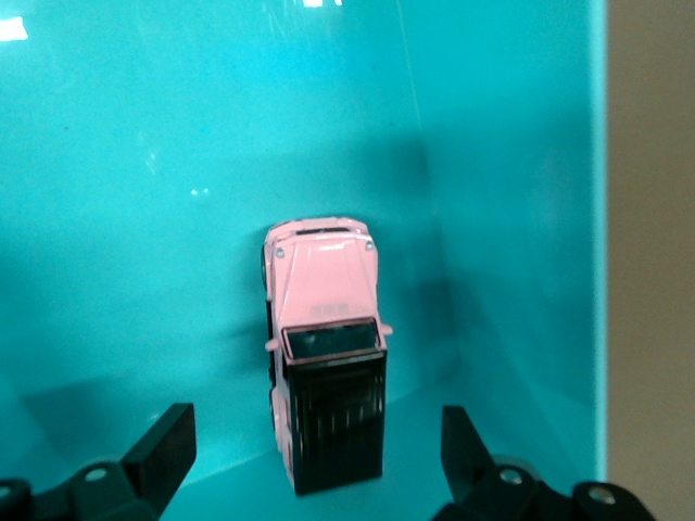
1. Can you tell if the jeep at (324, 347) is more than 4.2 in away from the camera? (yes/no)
yes
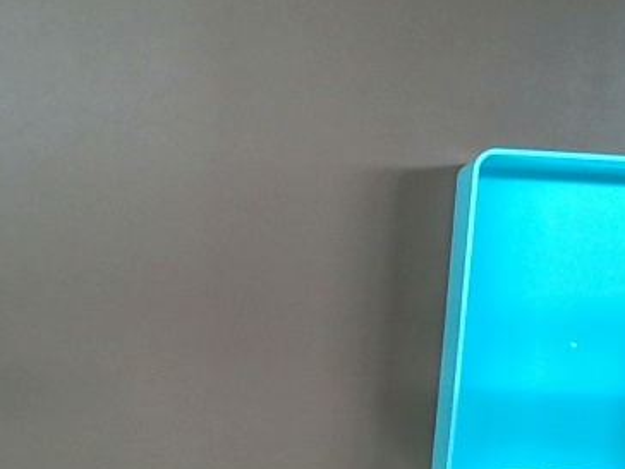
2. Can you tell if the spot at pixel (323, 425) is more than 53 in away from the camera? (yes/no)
no
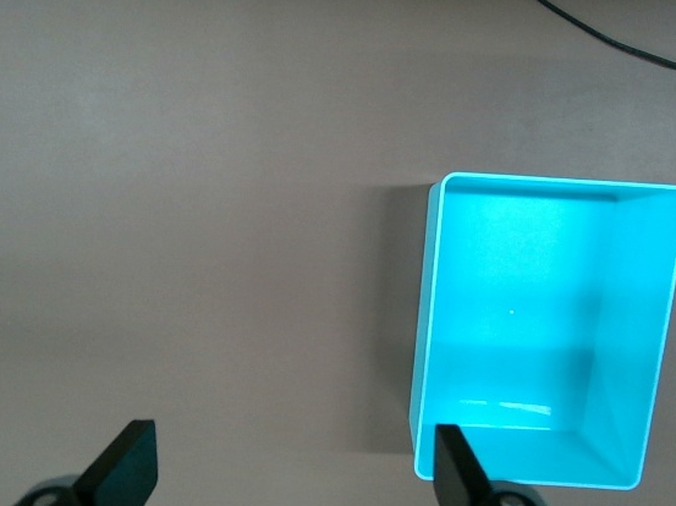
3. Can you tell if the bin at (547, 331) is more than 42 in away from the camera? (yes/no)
no
